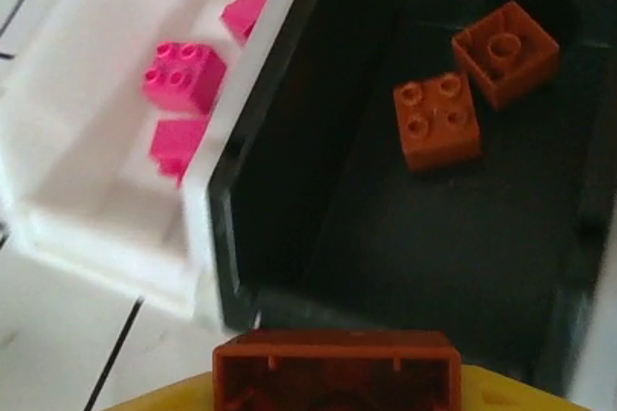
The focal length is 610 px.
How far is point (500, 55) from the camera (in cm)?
25.6
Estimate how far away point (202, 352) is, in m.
0.26
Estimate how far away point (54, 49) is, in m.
0.27
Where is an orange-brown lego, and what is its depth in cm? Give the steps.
Location: (503, 52)
Endpoints: (472, 76), (544, 30)
Span in pixels = √((544 - 472)² + (76 - 30)²) = 85 px
Physical span ≈ 3.4 cm
Distance from the camera = focal length × physical span / span in pixels = 610 × 3.4 / 85 = 24.4 cm
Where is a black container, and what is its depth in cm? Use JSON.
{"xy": [480, 251], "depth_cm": 24.0}
